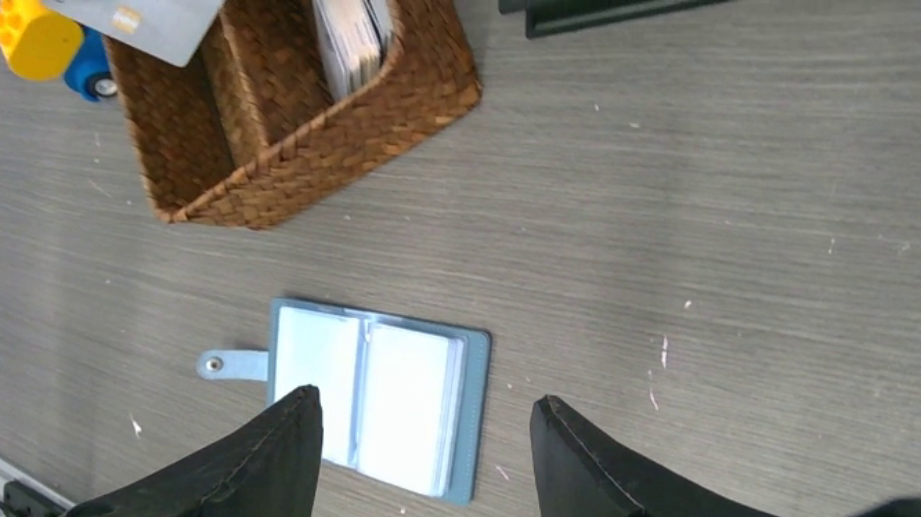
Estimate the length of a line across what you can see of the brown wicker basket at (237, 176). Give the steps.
Real size ≈ 20.5 cm
Edges: (137, 149), (467, 43)
Size in pixels = sqrt((467 - 137)^2 + (149 - 43)^2) = 347 px
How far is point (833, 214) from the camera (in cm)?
25.7
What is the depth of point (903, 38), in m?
0.240
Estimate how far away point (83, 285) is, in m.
0.530
